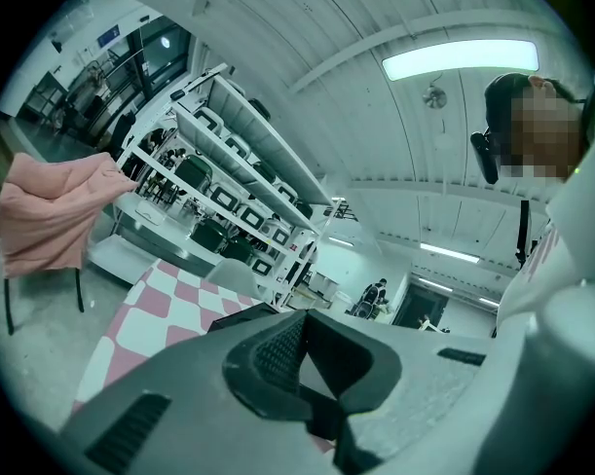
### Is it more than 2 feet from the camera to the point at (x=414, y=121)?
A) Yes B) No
A

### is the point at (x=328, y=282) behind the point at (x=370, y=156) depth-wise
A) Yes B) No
A

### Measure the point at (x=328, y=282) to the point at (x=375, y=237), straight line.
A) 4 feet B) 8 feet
B

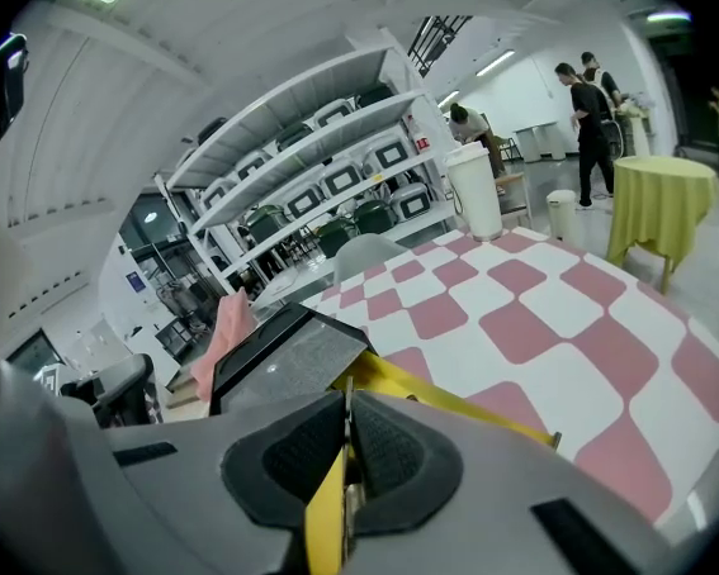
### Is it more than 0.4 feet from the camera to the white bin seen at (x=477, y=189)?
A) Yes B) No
A

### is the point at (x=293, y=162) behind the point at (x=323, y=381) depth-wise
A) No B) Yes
B

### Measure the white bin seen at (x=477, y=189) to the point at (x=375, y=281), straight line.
1 foot

